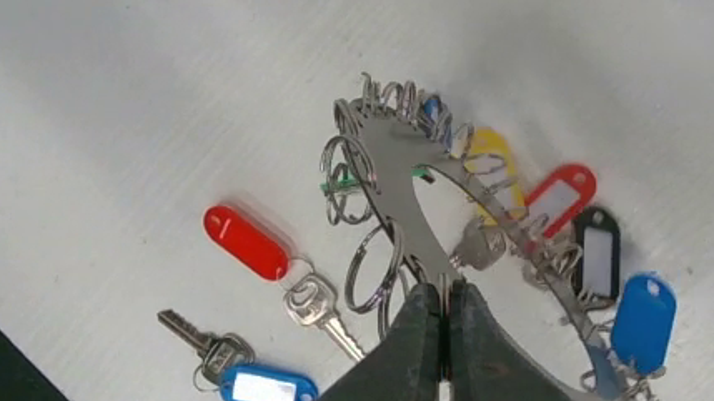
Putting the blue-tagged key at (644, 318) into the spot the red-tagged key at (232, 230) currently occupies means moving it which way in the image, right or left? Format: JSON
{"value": "left"}
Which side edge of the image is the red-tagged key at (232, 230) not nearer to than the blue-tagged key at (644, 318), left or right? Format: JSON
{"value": "right"}
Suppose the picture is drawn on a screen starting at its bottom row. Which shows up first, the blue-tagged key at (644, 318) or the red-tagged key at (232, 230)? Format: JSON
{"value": "the blue-tagged key"}
